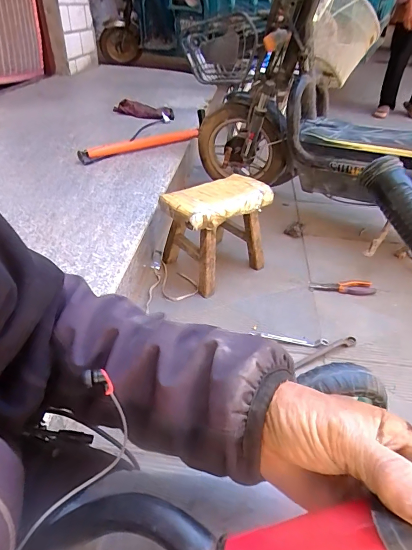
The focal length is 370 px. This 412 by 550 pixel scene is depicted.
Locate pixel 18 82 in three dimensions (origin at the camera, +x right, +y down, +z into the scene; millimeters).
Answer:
(-1014, -1043, 2022)

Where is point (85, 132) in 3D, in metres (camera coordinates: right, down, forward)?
(-0.589, -0.692, 1.820)

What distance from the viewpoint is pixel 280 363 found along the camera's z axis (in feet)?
0.836

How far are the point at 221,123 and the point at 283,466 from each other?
1392 mm

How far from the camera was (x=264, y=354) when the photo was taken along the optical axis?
247 mm

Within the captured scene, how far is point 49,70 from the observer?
7.280ft

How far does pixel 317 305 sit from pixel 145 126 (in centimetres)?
122.0

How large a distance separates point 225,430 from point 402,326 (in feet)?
2.910

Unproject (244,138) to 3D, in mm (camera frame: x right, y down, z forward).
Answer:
(145, -516, 1416)

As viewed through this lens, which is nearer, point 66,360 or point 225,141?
point 66,360

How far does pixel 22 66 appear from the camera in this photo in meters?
1.967

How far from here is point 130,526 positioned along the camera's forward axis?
242 millimetres

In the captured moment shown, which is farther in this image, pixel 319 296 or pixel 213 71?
pixel 213 71

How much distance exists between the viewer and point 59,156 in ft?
4.538

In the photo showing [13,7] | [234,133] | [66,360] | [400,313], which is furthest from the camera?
[13,7]

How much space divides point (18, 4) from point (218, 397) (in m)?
2.350

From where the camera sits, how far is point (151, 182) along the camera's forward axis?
1258mm

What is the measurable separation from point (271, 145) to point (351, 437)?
1.342m

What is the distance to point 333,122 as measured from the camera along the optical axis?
1.188 m

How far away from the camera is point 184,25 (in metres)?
2.418

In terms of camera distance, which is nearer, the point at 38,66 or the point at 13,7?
the point at 13,7

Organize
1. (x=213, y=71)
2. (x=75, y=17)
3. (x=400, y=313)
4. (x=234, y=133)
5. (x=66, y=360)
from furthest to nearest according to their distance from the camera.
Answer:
(x=75, y=17) → (x=234, y=133) → (x=213, y=71) → (x=400, y=313) → (x=66, y=360)

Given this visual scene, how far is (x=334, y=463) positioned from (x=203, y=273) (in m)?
0.845
